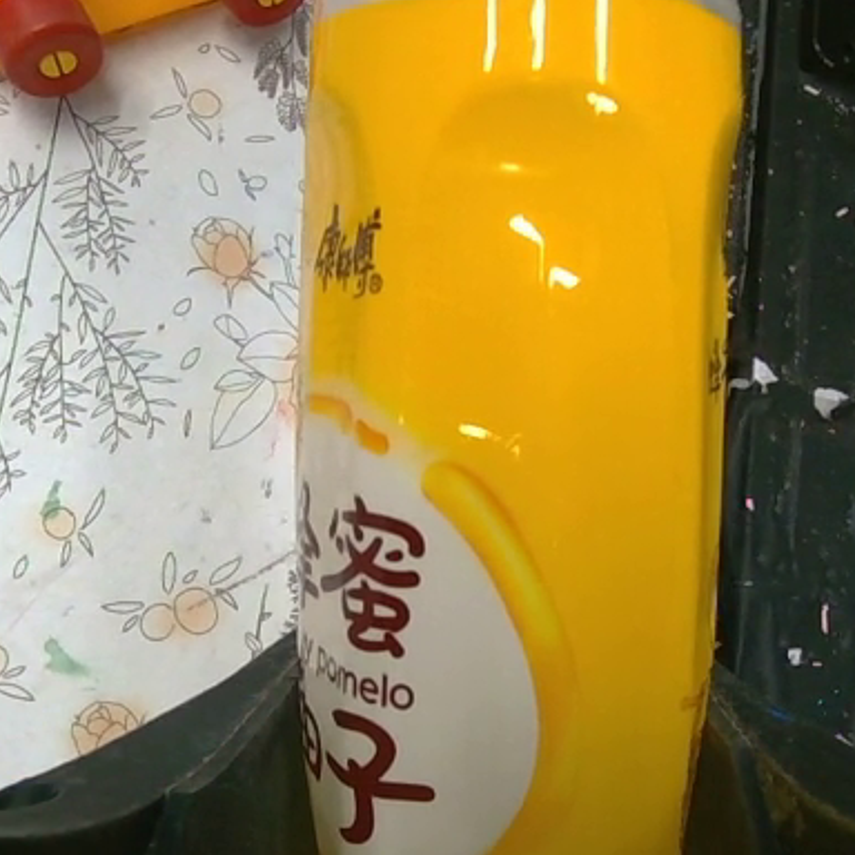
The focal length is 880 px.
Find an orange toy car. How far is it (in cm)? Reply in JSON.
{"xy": [41, 36], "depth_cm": 22.1}
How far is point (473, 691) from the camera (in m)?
0.083
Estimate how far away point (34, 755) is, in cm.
21.9
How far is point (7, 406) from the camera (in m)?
0.230
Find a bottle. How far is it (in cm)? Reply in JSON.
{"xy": [519, 148], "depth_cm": 7.2}
